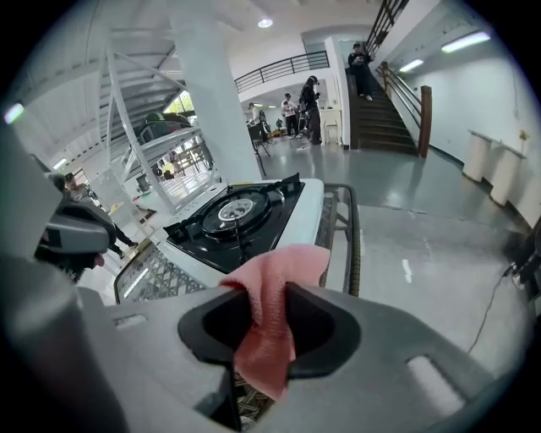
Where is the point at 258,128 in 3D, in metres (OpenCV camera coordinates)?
(-0.289, -1.817, 2.272)

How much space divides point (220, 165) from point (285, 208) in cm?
87.4

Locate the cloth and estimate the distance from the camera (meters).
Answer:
[269,312], 0.091 meters

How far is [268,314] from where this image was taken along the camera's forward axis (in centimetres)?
9.1

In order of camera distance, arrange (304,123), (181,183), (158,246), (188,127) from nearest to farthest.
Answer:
1. (158,246)
2. (188,127)
3. (181,183)
4. (304,123)

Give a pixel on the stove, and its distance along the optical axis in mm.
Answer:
(244,216), 208 mm

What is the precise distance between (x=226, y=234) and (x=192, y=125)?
3.667 ft

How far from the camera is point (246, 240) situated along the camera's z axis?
16.3 cm

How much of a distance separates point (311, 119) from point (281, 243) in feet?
10.938

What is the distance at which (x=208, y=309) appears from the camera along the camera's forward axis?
2.02 inches

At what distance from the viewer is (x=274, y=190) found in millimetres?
243

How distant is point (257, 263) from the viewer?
10.8 centimetres

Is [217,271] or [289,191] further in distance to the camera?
[289,191]

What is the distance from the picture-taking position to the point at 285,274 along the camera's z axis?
0.104 metres

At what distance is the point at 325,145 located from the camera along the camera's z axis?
8.380ft

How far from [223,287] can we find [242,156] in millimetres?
956

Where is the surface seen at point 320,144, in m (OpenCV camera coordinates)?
(1.134, -1.711, 2.632)

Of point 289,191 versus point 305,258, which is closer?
point 305,258

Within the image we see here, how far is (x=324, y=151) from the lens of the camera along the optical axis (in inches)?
87.09
